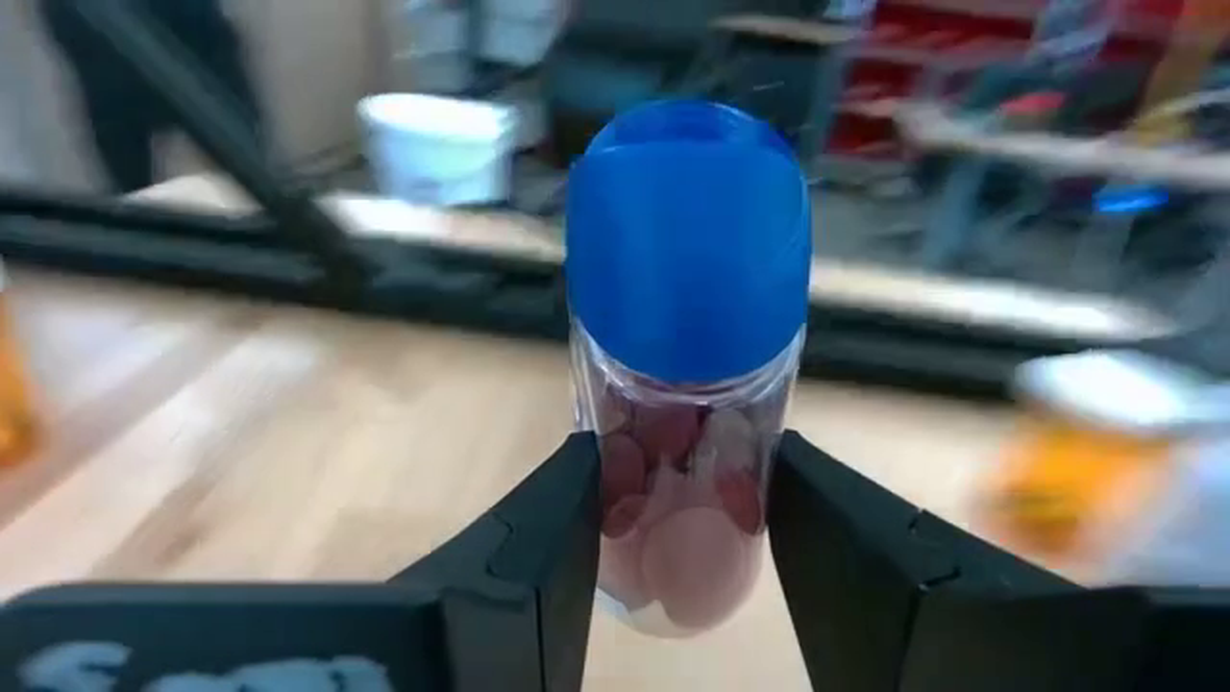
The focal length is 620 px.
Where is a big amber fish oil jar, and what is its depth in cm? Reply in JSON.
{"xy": [1111, 402], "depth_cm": 20.8}
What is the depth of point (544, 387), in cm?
29.0
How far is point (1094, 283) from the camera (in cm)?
292.2
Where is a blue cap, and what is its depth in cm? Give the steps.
Position in the image: (688, 202)
Endpoints: (565, 241), (810, 241)
Size in the image = 810 - 565 = 245 px
Actual size ≈ 3.5 cm
Depth = focal length × actual size / size in the image = 620 × 3.5 / 245 = 8.9 cm
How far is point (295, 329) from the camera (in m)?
0.31
